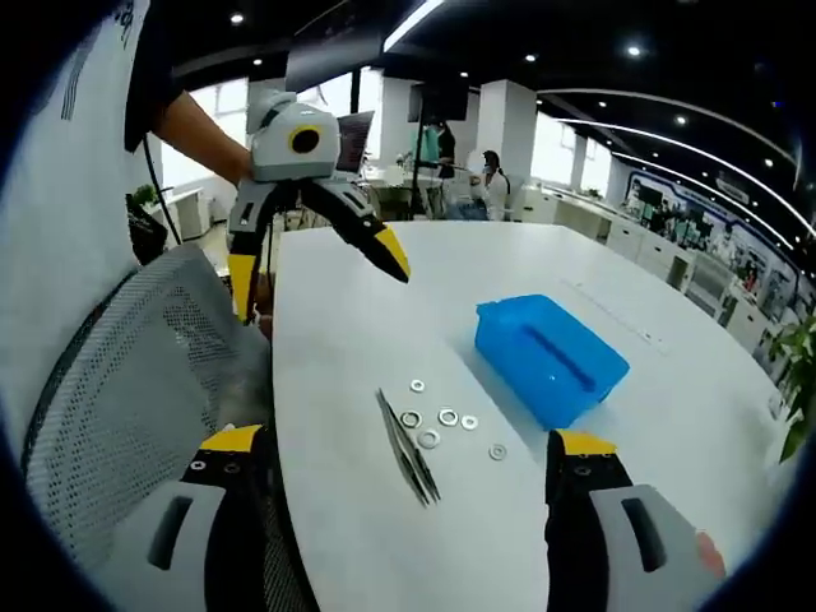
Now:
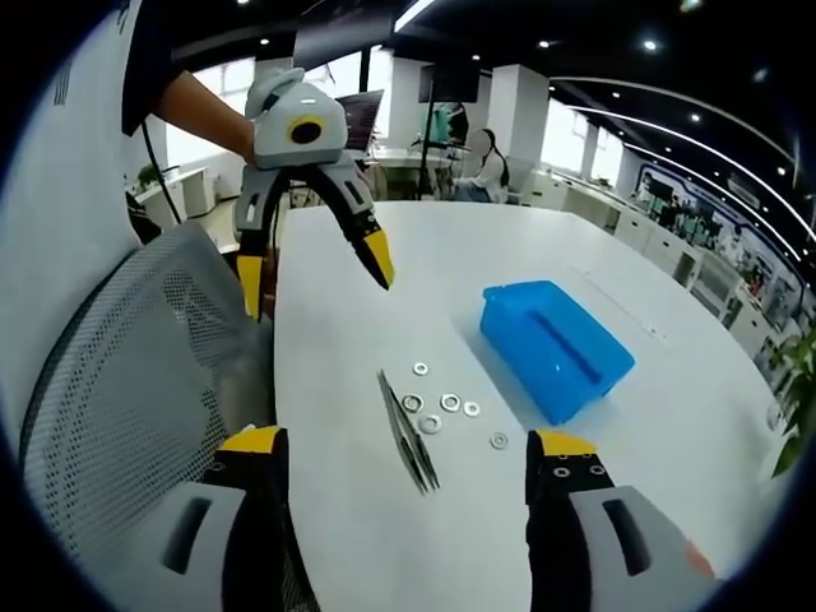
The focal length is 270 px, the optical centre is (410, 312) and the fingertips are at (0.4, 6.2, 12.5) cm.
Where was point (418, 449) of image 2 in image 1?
[417, 463]
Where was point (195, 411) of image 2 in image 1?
[194, 429]
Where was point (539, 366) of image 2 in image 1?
[535, 377]
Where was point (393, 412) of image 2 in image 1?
[392, 428]
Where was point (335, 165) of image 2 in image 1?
[330, 179]
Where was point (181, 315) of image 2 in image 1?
[181, 336]
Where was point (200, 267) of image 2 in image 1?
[199, 287]
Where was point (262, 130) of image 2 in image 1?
[261, 144]
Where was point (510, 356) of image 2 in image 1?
[505, 369]
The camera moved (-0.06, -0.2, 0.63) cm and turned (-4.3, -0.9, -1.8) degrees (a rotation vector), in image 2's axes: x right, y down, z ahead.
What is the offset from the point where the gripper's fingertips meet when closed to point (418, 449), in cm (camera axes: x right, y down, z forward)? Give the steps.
Match in image 1: (417, 463)
Lens distortion: too large to triangulate
Depth ≈ 19.5 cm
Right of the camera ≈ 0.6 cm
Down from the camera ≈ 10.9 cm
Offset = (right, down, depth) - fingertips = (0.6, 10.9, 19.5) - (0.4, 6.2, 12.5) = (0.2, 4.7, 7.0) cm
Would the fingertips close on that exact spot? no
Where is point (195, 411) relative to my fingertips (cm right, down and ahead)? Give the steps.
Match in image 1: (194, 429)
Lens distortion: too large to triangulate
Depth ≈ 14.8 cm
Right of the camera ≈ -16.5 cm
Down from the camera ≈ 7.6 cm
Offset = (right, down, depth) - fingertips = (-16.5, 7.6, 14.8) - (0.4, 6.2, 12.5) = (-16.9, 1.4, 2.3) cm
Would the fingertips close on that exact spot? no
